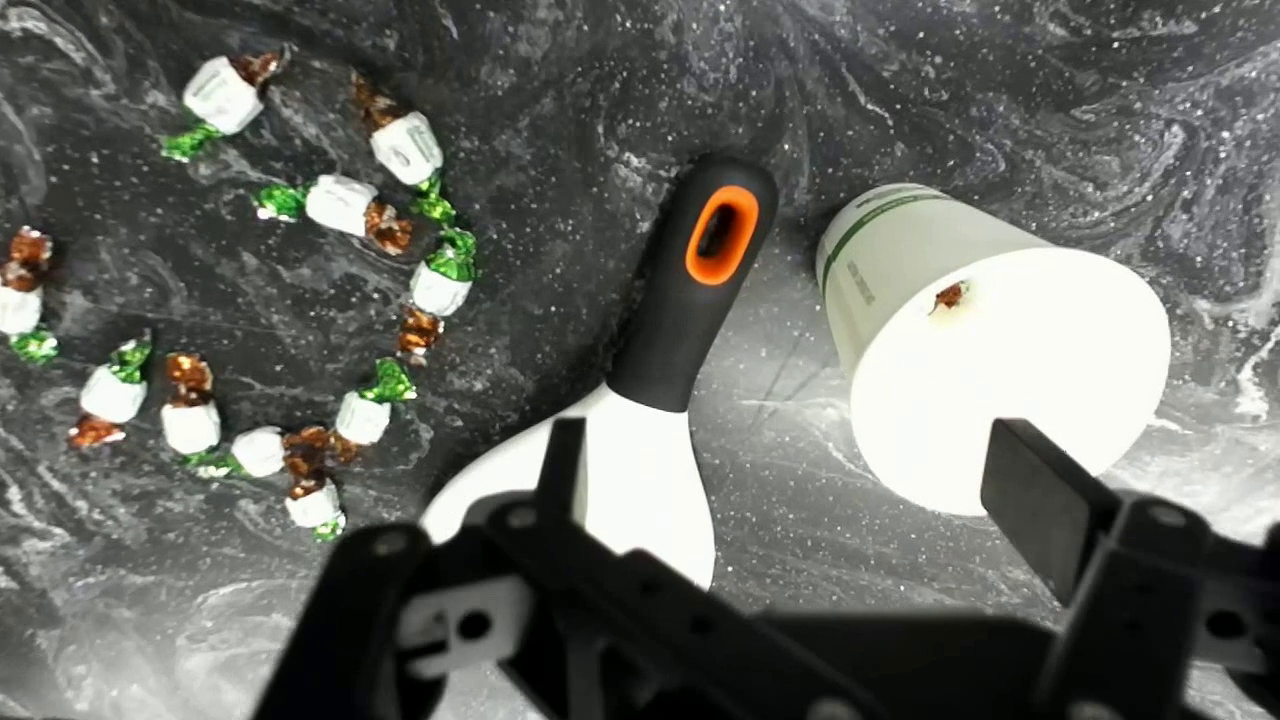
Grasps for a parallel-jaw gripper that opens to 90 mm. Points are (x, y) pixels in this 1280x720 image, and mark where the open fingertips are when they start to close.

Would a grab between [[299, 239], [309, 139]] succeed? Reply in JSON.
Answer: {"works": true}

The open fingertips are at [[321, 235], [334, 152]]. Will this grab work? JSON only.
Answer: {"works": true}

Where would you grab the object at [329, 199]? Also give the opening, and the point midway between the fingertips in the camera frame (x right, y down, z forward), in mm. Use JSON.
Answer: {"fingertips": [[333, 245], [352, 145]], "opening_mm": 42, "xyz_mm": [-115, -62, 279]}

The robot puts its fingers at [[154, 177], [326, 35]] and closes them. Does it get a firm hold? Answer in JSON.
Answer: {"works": true}

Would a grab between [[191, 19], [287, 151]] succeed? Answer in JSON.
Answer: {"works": true}

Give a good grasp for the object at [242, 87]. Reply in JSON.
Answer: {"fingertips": [[171, 52], [280, 143]]}

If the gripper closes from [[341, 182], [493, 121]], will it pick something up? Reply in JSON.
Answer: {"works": false, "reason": "blocked"}

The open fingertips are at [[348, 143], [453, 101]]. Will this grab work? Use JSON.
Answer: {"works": true}

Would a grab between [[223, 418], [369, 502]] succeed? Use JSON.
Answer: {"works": false, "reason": "blocked"}

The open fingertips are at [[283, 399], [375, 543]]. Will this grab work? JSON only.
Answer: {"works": false, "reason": "slips"}

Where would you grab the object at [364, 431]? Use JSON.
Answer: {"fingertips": [[281, 398], [407, 444]]}

